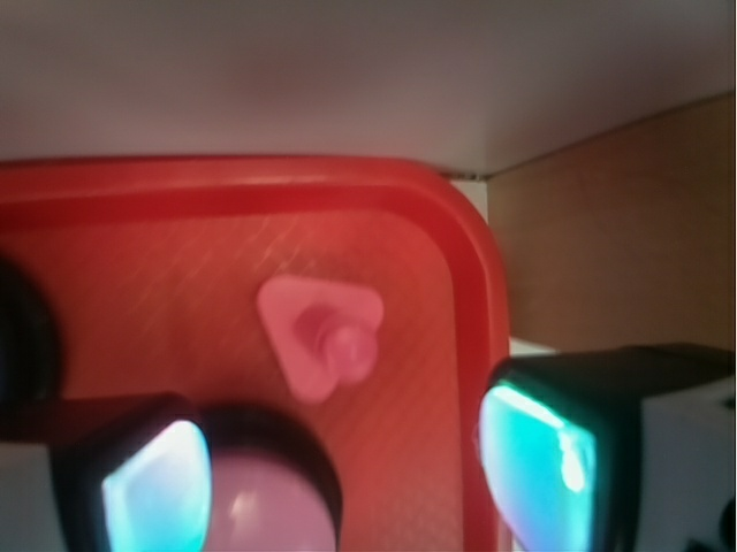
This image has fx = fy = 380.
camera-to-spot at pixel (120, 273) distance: 13.2 cm
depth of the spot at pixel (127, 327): 13.3 cm
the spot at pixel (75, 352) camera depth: 12.9 cm
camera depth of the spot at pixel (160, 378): 13.5 cm
